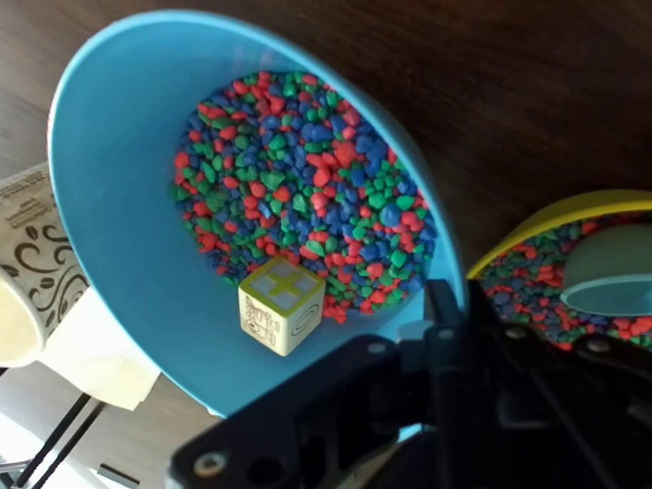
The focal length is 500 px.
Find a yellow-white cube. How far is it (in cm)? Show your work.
Pixel: (282, 306)
Opposite edges: (255, 340), (303, 268)
Apparent size = √((303 − 255)² + (340 − 268)²) = 87 px
Physical size ≈ 4.3 cm
Distance from the camera = focal length × physical size / apparent size = 500 × 4.3 / 87 = 24.7 cm
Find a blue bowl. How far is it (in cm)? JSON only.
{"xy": [125, 211], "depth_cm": 23.0}
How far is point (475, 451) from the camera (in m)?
0.08
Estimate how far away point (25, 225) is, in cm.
24.0
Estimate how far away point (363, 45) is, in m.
0.24
